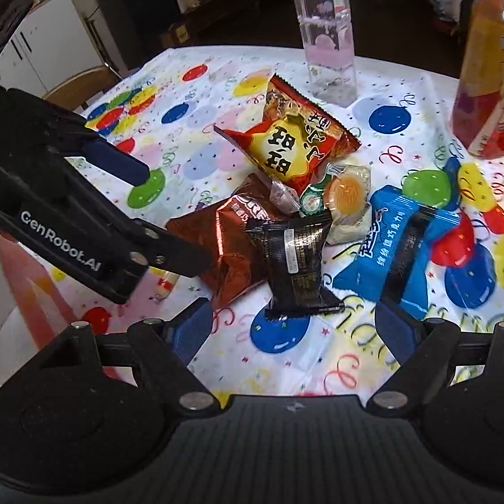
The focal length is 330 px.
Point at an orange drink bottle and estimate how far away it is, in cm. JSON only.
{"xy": [500, 62], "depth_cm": 19.9}
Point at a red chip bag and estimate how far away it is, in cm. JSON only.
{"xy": [292, 142], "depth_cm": 25.2}
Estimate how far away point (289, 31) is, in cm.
217.1
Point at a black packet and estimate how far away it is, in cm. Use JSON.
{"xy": [292, 265], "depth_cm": 20.5}
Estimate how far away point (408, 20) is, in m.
2.050
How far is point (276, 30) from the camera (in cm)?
222.0
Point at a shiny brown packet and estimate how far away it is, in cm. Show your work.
Pixel: (231, 248)
Edge pixels: (214, 203), (261, 282)
Size in the image = sqrt((261 - 214)^2 + (282 - 203)^2) = 92 px
Physical size: about 6.6 cm
Distance = focal length * physical size / size in the image = 330 * 6.6 / 92 = 23.7 cm
